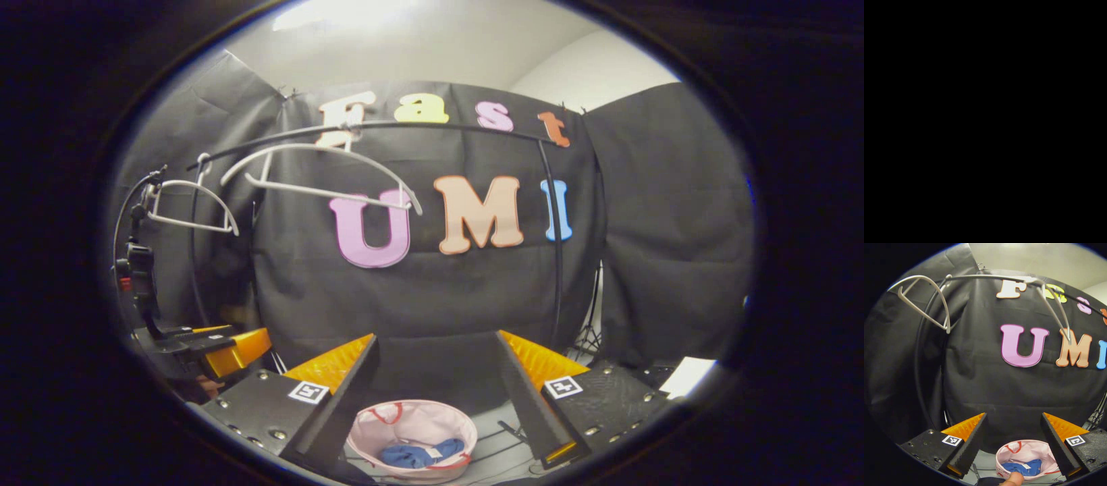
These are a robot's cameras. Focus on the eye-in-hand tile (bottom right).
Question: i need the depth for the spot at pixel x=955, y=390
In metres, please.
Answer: I'd say 0.656 m.

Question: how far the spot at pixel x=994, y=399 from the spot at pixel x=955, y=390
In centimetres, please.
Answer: It comes to 25.8 cm.

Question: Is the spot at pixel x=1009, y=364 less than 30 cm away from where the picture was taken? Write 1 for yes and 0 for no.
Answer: 0

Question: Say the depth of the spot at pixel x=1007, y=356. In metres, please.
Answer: Depth: 0.648 m.

